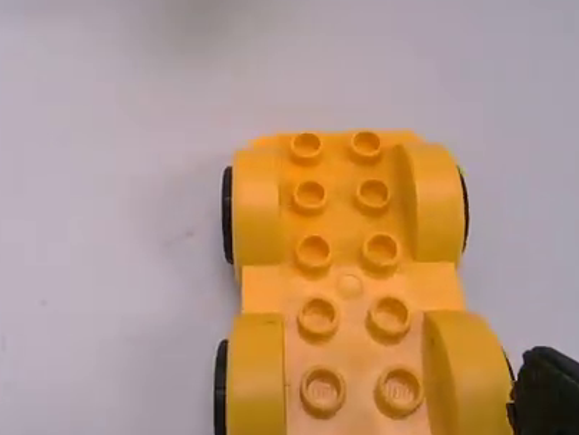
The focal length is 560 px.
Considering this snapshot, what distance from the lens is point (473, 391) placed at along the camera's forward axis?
0.113 meters

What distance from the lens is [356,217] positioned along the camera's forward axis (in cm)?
14.4

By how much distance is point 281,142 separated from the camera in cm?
15.7

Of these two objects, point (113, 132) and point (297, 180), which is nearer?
point (297, 180)

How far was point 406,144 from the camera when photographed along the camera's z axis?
0.151 m

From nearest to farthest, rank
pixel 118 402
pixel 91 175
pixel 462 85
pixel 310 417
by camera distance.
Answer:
pixel 310 417 < pixel 118 402 < pixel 91 175 < pixel 462 85

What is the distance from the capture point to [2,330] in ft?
0.491

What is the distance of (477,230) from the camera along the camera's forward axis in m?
0.167

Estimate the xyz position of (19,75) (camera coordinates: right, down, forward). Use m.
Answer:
(-0.102, -0.053, 0.200)

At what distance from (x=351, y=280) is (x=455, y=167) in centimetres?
3.8

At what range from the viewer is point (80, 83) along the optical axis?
198mm

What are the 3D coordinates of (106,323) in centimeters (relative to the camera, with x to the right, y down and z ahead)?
(-5.0, 2.9, 15.1)

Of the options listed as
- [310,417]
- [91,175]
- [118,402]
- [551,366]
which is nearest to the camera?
[551,366]

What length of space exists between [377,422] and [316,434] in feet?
0.042

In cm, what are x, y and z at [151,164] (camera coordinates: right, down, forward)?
(-4.5, -1.7, 17.9)

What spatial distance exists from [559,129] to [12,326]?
178 millimetres

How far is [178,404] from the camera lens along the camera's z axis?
141 mm

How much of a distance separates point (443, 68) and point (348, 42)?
3.6 cm

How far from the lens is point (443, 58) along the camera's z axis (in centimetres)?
20.4

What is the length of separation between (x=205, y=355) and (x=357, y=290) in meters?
0.044

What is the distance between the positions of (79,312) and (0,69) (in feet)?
0.357

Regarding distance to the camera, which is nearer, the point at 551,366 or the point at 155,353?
the point at 551,366
